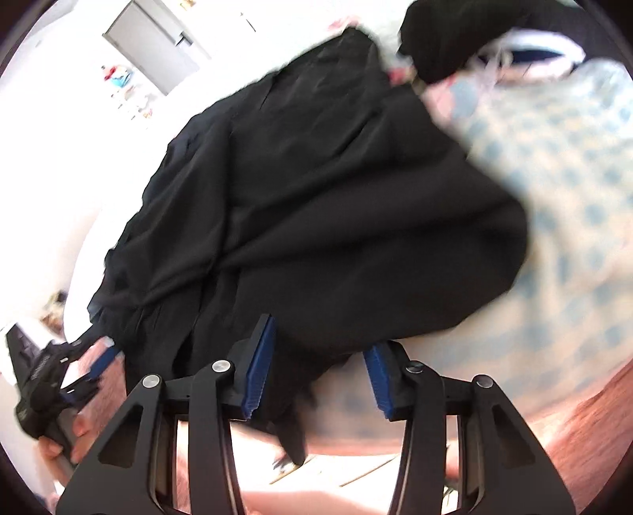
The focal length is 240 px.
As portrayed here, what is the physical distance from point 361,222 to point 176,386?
0.344ft

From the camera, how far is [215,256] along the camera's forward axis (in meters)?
0.15

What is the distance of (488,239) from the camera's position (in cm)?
10.0

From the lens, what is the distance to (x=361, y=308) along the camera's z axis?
107mm

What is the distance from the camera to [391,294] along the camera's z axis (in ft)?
0.35

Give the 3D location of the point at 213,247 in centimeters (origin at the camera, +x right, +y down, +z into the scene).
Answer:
(-6.6, -1.0, 14.9)

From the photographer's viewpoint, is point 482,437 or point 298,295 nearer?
point 482,437

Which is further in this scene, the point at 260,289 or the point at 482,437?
the point at 260,289

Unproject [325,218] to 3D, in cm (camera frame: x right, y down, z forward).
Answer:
(0.5, -2.2, 12.2)

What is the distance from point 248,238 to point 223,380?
95 mm

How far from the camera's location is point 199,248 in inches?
6.04

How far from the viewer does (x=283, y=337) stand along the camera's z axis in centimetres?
11.5

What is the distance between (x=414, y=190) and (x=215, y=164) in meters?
0.14

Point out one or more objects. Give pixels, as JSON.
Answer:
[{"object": "blue-checked blanket", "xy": [561, 190]}, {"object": "grey door", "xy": [154, 51]}]

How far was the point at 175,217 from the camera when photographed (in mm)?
169

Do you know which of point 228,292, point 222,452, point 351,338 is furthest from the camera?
point 228,292

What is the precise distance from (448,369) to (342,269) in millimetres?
91

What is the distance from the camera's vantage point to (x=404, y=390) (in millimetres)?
63
